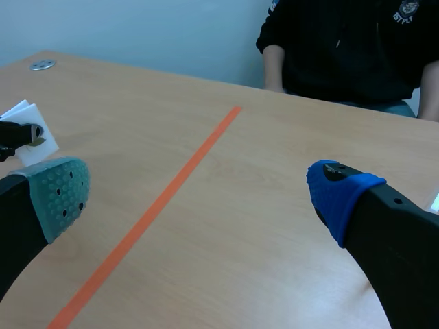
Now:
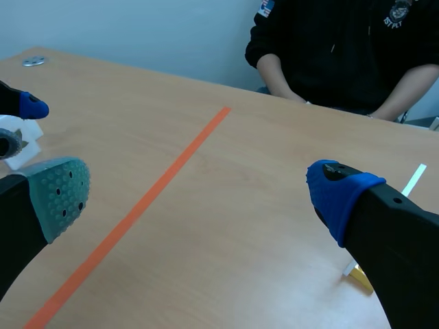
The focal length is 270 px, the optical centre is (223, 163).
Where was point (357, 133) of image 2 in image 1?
[373, 130]
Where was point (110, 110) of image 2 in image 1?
[119, 112]
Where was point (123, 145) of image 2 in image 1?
[133, 148]
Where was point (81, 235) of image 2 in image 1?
[95, 241]
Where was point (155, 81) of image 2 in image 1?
[163, 82]
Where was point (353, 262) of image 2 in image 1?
hidden
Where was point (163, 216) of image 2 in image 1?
[177, 220]
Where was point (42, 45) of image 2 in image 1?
[49, 49]
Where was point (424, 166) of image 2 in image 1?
out of view
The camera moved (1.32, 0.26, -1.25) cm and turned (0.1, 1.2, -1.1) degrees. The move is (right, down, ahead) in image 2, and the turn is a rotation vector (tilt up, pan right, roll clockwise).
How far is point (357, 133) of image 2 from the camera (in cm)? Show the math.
Same point in image 1: (373, 130)
Lens distortion: small
With the camera's turn undone = (373, 130) rotated by (-0.1, -1.2, 1.1) degrees = (366, 134)
Shift in x = 366 − 357 = 9 px, too small to triangulate
Depth by eye ≈ 55.7 cm
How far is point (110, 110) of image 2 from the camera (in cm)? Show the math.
Same point in image 1: (119, 112)
Lens distortion: small
With the camera's turn undone = (119, 112) rotated by (-0.1, -1.2, 1.1) degrees = (113, 110)
Shift in x = 113 − 110 = 3 px, too small to triangulate
Depth by eye ≈ 62.9 cm
